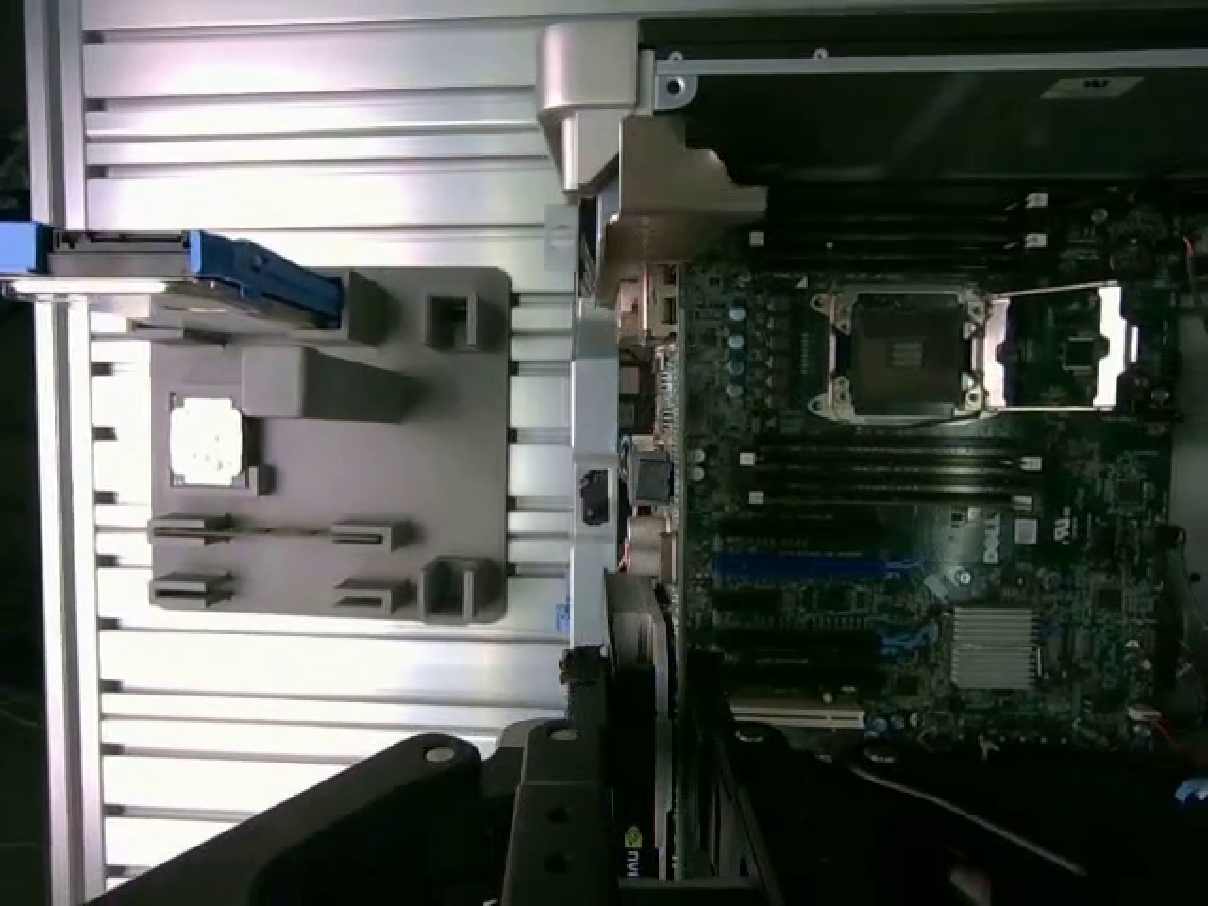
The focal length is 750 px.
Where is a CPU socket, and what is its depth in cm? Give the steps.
Position in the image: (903, 340)
Edges: (829, 354), (980, 354)
Size in the image = 980 − 829 = 151 px
Physical size ≈ 7.9 cm
Depth = focal length × physical size / size in the image = 750 × 7.9 / 151 = 39.2 cm
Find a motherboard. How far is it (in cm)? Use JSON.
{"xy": [925, 433], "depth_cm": 40.1}
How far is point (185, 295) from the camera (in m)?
0.308
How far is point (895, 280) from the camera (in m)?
0.398
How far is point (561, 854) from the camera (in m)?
0.077
